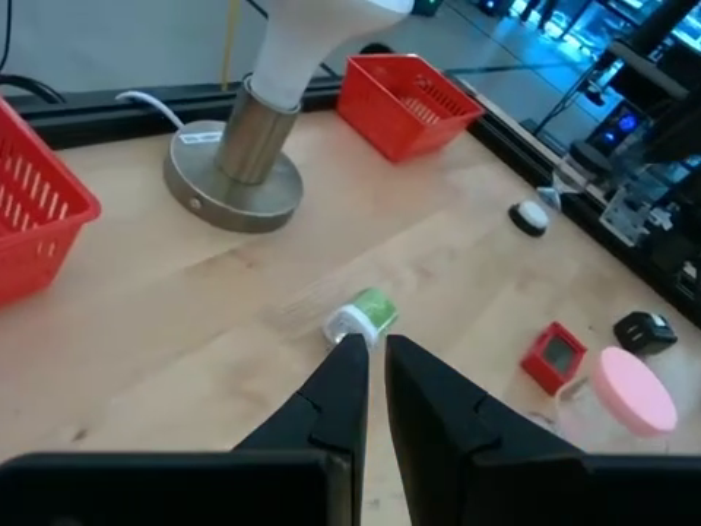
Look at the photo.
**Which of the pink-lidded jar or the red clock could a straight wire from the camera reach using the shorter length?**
the pink-lidded jar

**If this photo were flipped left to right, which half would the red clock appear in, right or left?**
left

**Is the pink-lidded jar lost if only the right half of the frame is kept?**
no

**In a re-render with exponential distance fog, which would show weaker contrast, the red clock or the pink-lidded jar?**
the red clock

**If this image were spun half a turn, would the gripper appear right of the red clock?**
yes

